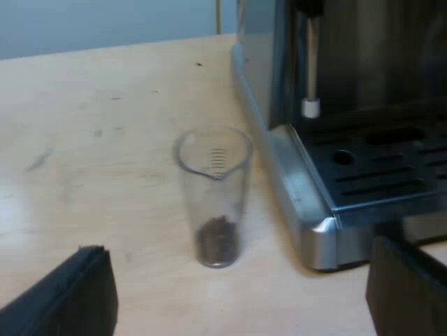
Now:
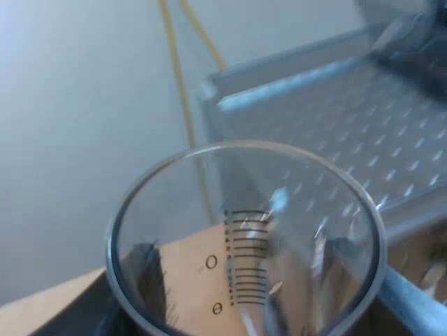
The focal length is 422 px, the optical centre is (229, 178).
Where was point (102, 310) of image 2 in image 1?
on the gripper
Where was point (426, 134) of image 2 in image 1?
out of view
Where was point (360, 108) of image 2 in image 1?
out of view
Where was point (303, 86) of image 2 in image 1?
out of view
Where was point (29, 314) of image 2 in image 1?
[0, 75]
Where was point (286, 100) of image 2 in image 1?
out of view
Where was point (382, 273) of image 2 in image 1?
on the gripper
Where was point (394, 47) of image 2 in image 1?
out of view
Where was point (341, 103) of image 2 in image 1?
out of view
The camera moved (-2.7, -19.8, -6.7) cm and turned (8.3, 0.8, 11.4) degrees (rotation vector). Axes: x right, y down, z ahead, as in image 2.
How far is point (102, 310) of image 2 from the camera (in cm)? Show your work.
Same point in image 1: it moves with the camera, so can't triangulate
Estimated depth: about 8.2 cm
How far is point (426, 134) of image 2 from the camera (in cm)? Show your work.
Same point in image 1: out of view, so can't triangulate
Estimated depth: about 29.5 cm
